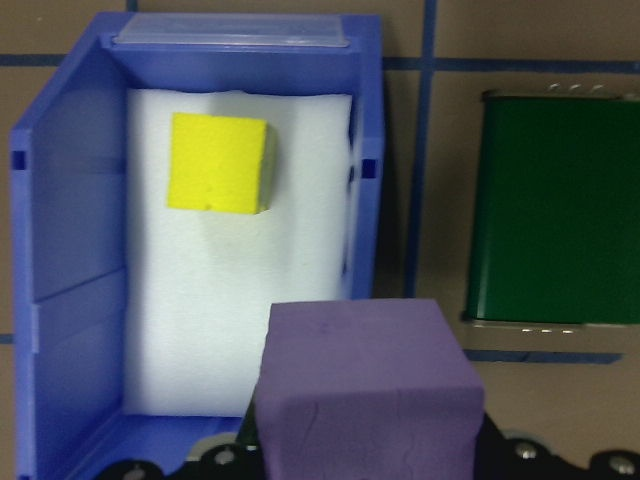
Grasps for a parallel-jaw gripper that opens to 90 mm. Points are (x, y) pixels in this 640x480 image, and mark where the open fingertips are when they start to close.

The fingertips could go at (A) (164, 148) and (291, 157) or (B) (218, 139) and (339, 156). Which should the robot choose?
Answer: A

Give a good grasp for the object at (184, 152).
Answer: [[168, 160], [285, 160]]

